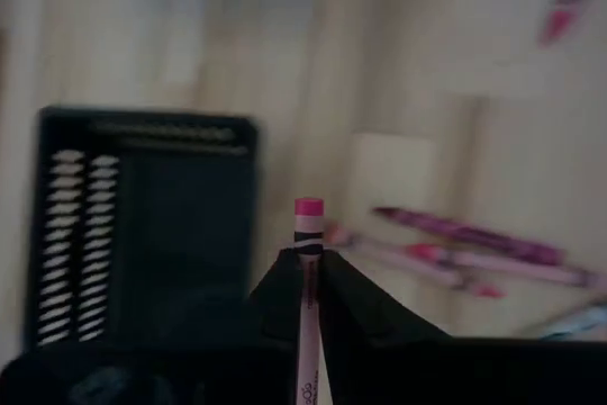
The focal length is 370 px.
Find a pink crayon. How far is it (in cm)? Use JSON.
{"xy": [570, 276], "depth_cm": 17.6}
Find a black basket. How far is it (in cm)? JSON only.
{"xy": [147, 174], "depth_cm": 21.9}
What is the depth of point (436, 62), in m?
0.190
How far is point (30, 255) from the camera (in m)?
0.174
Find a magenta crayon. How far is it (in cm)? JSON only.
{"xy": [527, 251], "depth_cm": 17.9}
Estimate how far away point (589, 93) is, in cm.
17.7
